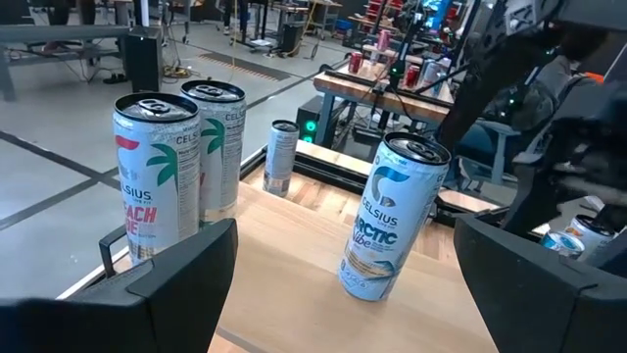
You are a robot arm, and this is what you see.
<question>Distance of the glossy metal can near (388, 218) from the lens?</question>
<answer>25.1 centimeters</answer>
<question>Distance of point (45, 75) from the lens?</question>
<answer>312.9 centimeters</answer>
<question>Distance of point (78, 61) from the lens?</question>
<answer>336.9 centimeters</answer>
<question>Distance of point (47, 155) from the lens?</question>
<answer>205.1 centimeters</answer>
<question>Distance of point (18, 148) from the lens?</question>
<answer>204.8 centimeters</answer>
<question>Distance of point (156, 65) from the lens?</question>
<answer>315.4 centimeters</answer>
